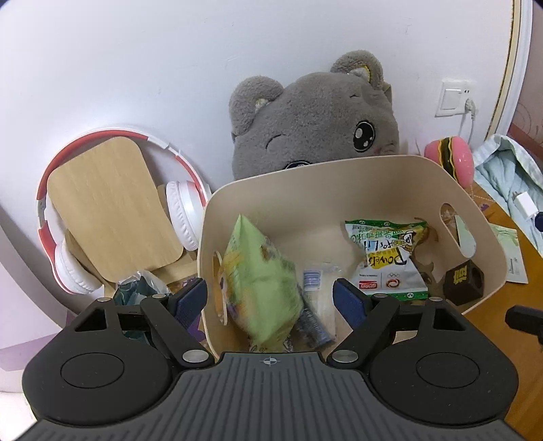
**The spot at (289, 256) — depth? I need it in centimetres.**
About 32.8 cm.

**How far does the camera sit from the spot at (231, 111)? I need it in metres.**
About 0.235 m.

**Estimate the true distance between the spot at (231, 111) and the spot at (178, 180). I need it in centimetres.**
About 10.1 cm.

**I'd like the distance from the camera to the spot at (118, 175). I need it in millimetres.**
About 229 mm.

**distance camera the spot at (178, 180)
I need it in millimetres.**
About 273 mm.

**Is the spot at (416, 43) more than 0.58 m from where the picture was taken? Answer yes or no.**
No.

